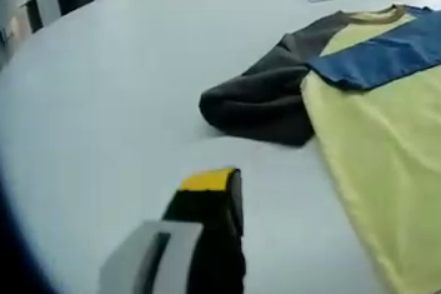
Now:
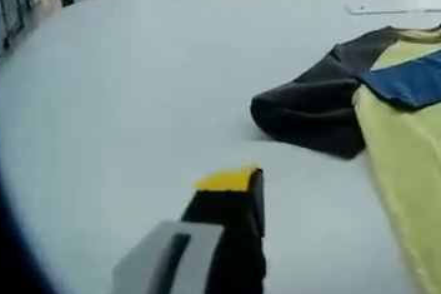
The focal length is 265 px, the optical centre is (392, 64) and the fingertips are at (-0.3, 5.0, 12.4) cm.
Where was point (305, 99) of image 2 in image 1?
[253, 90]
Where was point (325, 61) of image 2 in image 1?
[274, 52]
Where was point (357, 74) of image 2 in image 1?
[306, 61]
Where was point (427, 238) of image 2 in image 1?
[389, 225]
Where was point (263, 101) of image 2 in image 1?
[211, 96]
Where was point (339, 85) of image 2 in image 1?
[287, 74]
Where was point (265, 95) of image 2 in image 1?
[214, 90]
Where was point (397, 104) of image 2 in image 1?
[345, 86]
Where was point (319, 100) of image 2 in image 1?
[267, 90]
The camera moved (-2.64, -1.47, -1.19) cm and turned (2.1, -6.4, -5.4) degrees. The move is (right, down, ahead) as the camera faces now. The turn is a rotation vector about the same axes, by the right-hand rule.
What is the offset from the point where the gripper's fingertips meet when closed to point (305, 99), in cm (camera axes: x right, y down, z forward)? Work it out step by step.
Match in image 1: (253, 90)
Lens distortion: too large to triangulate
Depth ~ 29.0 cm
Right of the camera ~ -10.0 cm
Down from the camera ~ 4.0 cm
From the fingertips = (right, down, depth) - fingertips = (-10.0, 4.0, 29.0) - (-0.3, 5.0, 12.4) = (-9.7, -1.0, 16.6) cm
If I closed now, would that point be between the fingertips? no
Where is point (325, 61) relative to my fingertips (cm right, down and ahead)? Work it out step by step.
Match in image 1: (274, 52)
Lens distortion: too large to triangulate
Depth ~ 37.0 cm
Right of the camera ~ -9.6 cm
Down from the camera ~ -0.3 cm
From the fingertips = (right, down, depth) - fingertips = (-9.6, -0.3, 37.0) - (-0.3, 5.0, 12.4) = (-9.3, -5.3, 24.6) cm
If I closed now, would that point be between the fingertips? no
